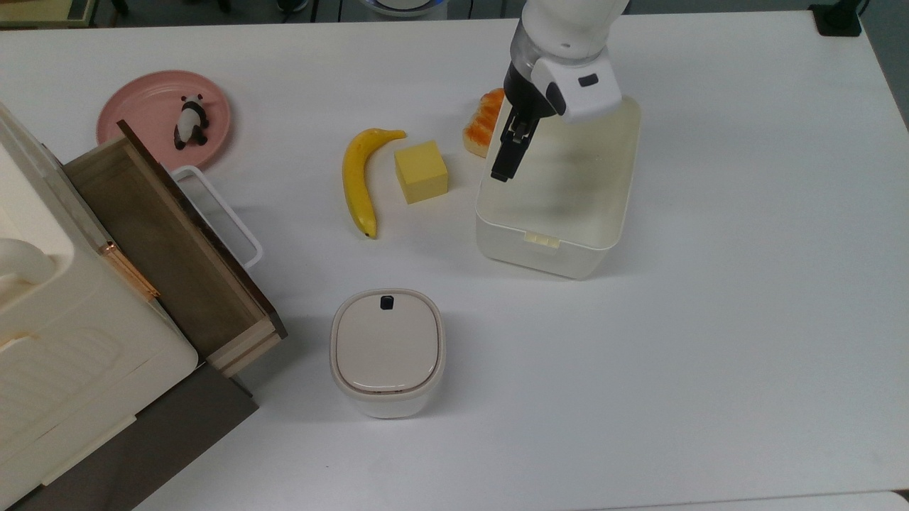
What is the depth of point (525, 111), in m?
0.69
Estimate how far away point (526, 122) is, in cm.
70.8
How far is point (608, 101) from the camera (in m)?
0.62
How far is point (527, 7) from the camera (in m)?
0.61
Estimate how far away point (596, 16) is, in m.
0.56
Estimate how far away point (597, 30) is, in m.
0.58
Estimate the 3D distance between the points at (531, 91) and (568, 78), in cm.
6.2
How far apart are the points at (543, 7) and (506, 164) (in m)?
0.20
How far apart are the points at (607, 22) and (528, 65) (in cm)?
9.0
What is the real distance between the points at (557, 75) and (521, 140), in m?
0.10
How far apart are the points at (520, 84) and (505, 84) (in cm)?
3.5
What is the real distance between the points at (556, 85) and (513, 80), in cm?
7.4
